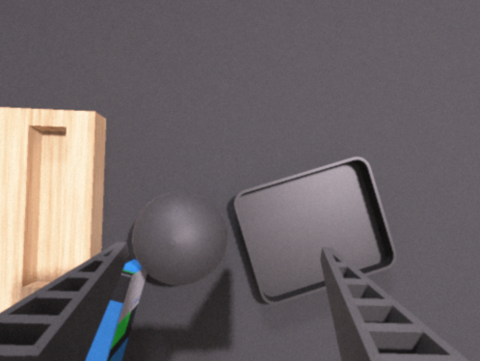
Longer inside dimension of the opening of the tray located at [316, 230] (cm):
11 centimetres
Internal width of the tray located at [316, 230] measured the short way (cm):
9 centimetres
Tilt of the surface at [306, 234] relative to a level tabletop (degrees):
0 deg
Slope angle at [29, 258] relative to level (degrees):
90 deg
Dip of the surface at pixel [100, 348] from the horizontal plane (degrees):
0 deg
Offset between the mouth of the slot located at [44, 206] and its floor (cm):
2 centimetres
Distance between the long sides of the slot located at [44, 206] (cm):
3 centimetres
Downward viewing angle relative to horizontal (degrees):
86 deg
